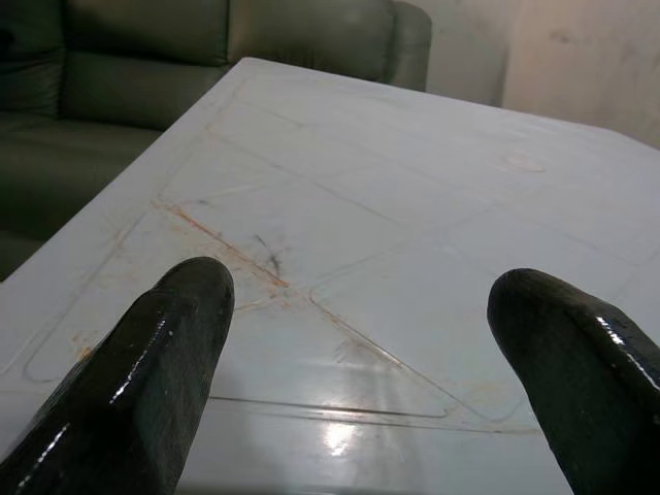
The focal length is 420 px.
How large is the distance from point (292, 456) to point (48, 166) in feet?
3.485

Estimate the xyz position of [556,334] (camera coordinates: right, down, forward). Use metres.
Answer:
(0.042, 0.017, 0.077)

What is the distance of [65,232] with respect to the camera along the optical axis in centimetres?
22.0

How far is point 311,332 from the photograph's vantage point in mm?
190

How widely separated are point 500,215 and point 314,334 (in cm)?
23.0

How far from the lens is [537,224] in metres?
0.348

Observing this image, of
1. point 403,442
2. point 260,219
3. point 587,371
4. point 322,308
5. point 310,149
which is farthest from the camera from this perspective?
point 310,149

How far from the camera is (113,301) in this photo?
0.183 meters

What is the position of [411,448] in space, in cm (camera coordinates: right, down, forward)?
(2.8, 7.3, 14.8)

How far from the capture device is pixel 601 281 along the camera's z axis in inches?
11.07

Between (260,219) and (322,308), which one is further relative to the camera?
(260,219)

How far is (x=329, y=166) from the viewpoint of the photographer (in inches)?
14.77

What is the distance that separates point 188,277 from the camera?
87 millimetres

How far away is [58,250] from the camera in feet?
0.676

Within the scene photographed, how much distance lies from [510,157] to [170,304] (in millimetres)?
530

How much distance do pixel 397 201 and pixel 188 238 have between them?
16.9cm

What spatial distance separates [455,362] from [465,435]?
0.038 m

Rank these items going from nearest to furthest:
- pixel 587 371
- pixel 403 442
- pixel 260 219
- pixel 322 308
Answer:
1. pixel 587 371
2. pixel 403 442
3. pixel 322 308
4. pixel 260 219

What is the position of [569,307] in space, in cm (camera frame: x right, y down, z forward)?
(4.3, 1.2, 7.6)

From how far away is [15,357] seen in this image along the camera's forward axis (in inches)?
5.90

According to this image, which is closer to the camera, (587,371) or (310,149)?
(587,371)

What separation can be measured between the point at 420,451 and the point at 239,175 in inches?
9.51

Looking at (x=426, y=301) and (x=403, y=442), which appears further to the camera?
(x=426, y=301)
